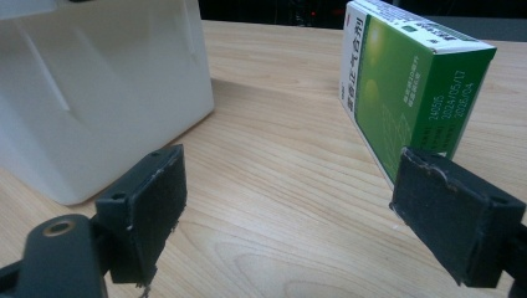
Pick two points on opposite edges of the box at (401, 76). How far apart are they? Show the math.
Real span ≈ 9.2 cm
Edges: (371, 152), (424, 19)
Apparent span = √((424 − 371)² + (152 − 19)²) = 143 px
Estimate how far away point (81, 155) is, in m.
0.170
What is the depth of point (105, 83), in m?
0.168
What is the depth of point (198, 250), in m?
0.154
